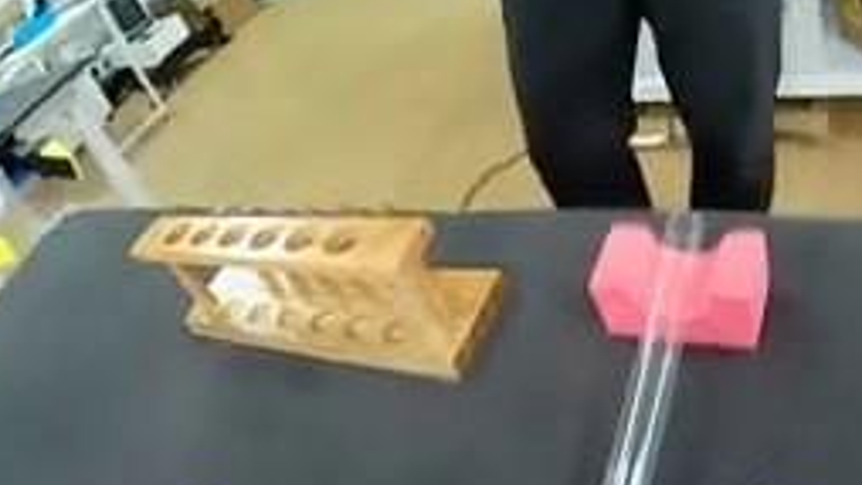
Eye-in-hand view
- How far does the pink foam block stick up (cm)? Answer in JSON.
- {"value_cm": 3.9}
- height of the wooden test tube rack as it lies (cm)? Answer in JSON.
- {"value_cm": 8.6}
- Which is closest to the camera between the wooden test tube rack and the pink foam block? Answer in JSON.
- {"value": "pink foam block"}
